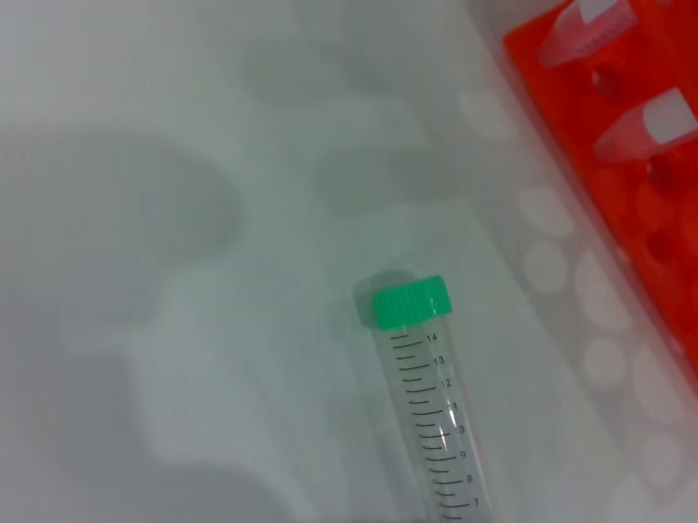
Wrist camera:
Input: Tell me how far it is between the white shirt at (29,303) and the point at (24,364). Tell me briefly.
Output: There isn't a white shirt in this view.
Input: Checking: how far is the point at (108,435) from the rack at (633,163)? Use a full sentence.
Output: The direct distance between the point at (108,435) and the rack at (633,163) works out to 174 mm.
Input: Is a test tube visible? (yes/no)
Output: yes
